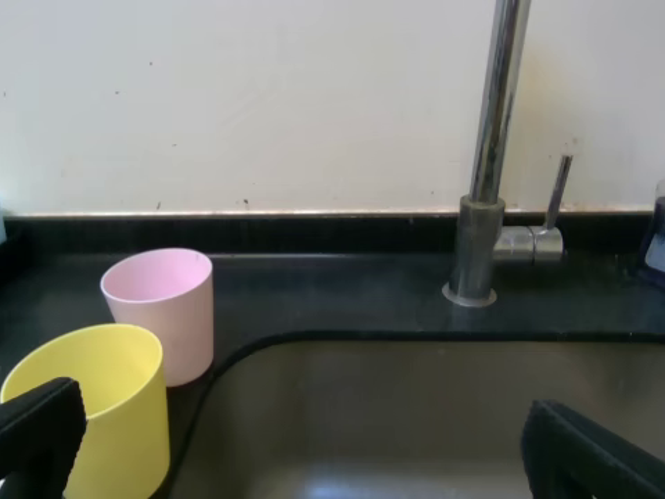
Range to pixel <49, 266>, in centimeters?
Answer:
About 50 centimeters
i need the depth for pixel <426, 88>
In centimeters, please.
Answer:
About 48 centimeters
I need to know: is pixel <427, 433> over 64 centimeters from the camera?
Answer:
No
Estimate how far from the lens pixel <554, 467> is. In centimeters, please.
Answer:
About 9 centimeters
